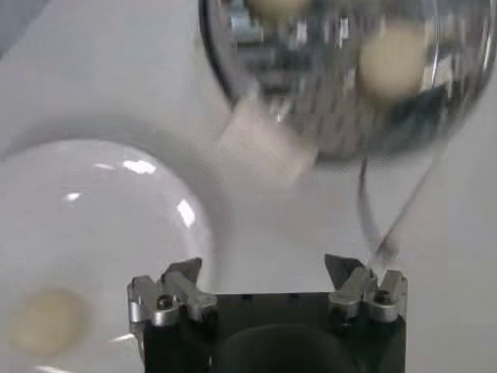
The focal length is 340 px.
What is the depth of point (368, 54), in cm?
36.3
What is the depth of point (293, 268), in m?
0.52
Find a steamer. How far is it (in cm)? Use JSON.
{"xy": [457, 92], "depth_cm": 33.9}
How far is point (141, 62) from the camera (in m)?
0.45
